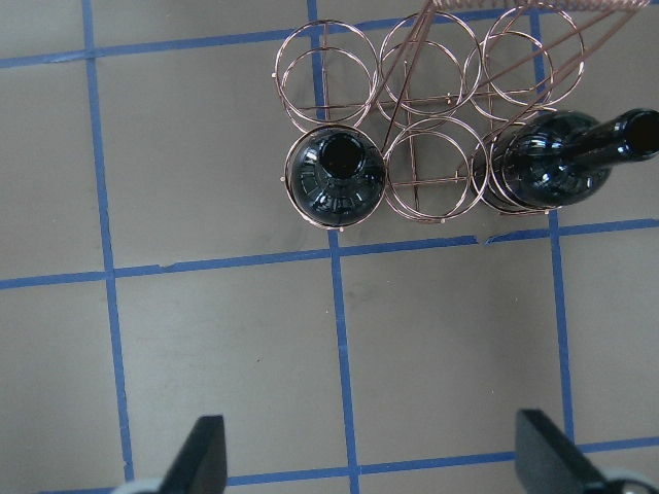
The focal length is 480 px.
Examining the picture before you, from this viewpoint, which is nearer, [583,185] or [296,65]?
[583,185]

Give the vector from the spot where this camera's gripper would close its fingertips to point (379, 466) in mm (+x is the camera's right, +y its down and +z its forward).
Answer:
(37, 184, 360)

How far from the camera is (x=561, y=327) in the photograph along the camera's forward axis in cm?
51.6

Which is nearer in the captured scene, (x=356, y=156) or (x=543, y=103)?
(x=356, y=156)

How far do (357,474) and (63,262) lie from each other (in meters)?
0.396

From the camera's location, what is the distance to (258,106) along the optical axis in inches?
20.16

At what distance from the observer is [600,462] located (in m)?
0.519

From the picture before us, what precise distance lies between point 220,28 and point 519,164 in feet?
1.134

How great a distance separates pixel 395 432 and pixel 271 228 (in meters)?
0.260

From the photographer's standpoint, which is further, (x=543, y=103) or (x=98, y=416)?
(x=98, y=416)

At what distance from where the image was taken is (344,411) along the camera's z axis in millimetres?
519

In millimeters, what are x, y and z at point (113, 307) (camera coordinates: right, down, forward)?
(-241, 69, 517)

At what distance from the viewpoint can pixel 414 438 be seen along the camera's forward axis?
519 mm

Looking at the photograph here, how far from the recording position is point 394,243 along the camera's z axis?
51.5 centimetres

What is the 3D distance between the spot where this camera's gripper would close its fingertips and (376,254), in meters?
0.360

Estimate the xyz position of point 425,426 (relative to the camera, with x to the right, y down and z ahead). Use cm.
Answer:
(9.8, 19.9, 51.9)

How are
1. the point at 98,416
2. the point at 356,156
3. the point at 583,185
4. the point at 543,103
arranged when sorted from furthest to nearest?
the point at 98,416 > the point at 543,103 > the point at 583,185 > the point at 356,156

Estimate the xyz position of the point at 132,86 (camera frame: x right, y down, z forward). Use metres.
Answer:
(-0.219, -0.169, 0.512)

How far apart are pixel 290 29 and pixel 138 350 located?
38.5cm

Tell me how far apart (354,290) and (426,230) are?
0.102 m

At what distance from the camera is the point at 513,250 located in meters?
0.514

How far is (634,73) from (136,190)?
553 mm

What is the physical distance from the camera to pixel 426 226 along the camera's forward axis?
0.515 metres

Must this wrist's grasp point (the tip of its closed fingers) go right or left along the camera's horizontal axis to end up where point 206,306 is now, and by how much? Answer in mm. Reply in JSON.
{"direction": "left", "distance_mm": 151}

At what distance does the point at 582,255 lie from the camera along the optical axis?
1.687 ft

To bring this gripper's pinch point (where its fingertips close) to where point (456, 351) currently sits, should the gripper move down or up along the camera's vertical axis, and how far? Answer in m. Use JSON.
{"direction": "down", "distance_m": 0.057}

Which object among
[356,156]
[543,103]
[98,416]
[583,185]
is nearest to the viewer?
[356,156]
